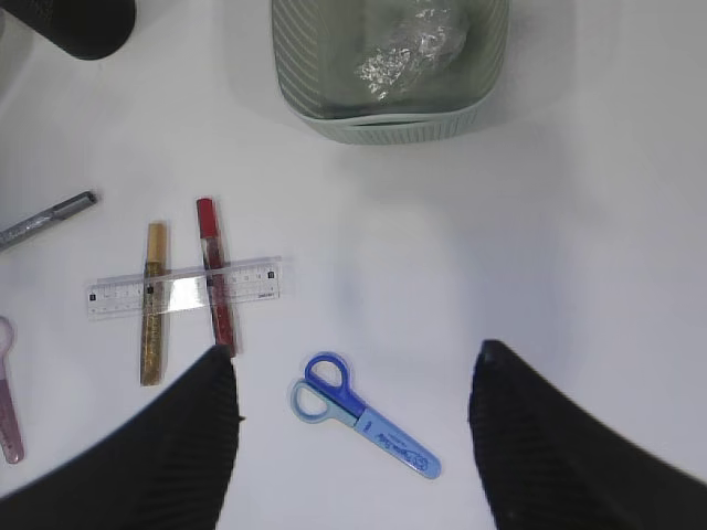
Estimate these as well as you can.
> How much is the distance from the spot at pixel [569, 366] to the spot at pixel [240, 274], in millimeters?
257
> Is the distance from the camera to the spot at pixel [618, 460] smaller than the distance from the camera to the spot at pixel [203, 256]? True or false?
True
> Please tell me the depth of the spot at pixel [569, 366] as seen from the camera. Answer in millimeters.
391
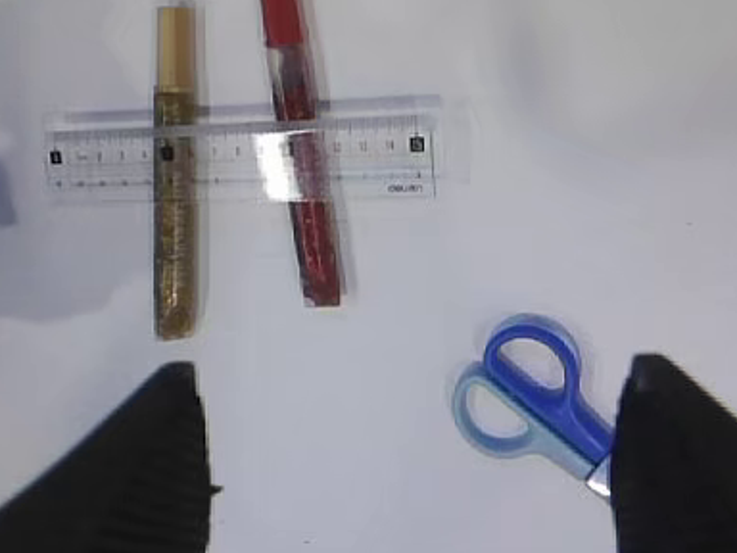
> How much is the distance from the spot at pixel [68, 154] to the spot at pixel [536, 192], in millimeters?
188
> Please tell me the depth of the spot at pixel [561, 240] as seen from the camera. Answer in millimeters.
325
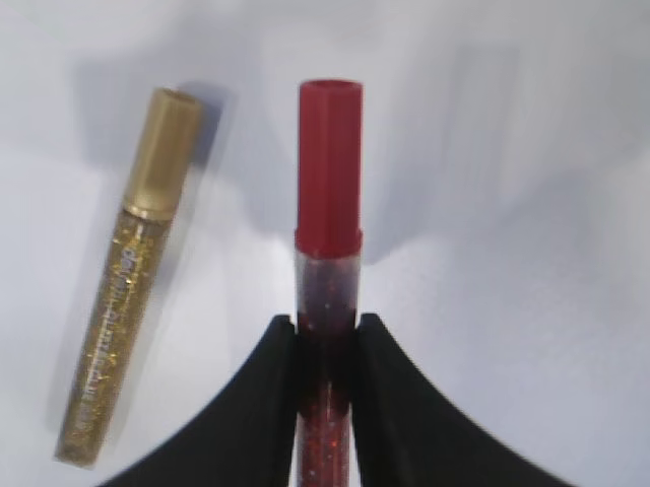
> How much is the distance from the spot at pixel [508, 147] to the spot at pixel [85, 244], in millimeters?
123
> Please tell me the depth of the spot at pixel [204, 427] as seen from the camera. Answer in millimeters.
73
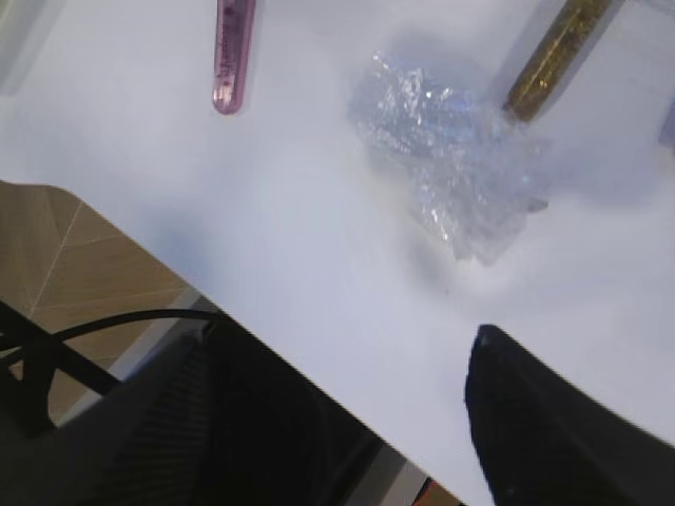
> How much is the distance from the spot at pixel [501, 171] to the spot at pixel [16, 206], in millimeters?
1560
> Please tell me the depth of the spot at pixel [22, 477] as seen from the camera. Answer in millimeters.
65
